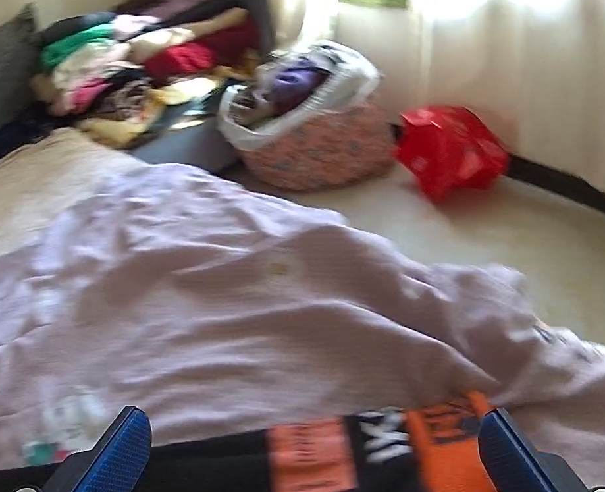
How far into the scene is the laundry basket, counting from the camera? -> Its depth is about 128.7 cm.
How far into the scene is the red bag, counting from the camera? -> 116.7 cm.
